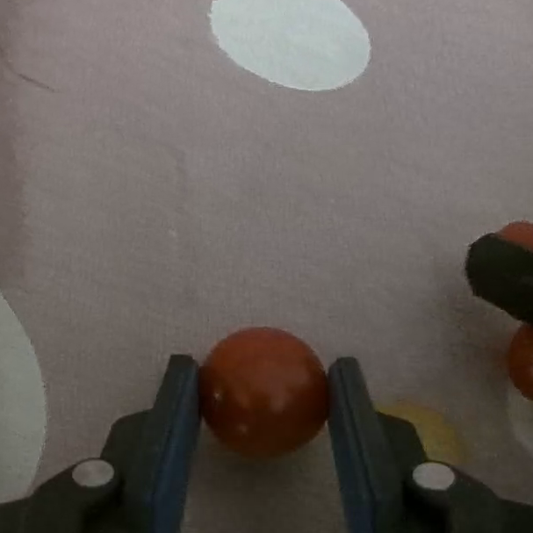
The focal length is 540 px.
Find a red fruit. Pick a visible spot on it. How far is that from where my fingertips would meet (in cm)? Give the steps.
Where the fingertips would meet: pixel (268, 379), depth ~ 13.1 cm
Red fruit: pixel (261, 383), depth ~ 11.1 cm
Ahead = object depth - fingertip depth = 11.1 - 13.1 = -2.0 cm
Right of the fingertips ~ -0.1 cm
Down from the fingertips ~ -0.4 cm
Distance = sqrt(ahead**2 + right**2 + down**2) = sqrt((-2.0)**2 + (-0.1)**2 + (-0.4)**2) = 2.0 cm
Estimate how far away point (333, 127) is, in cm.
19.0
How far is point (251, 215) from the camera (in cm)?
16.5
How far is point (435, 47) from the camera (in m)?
0.229
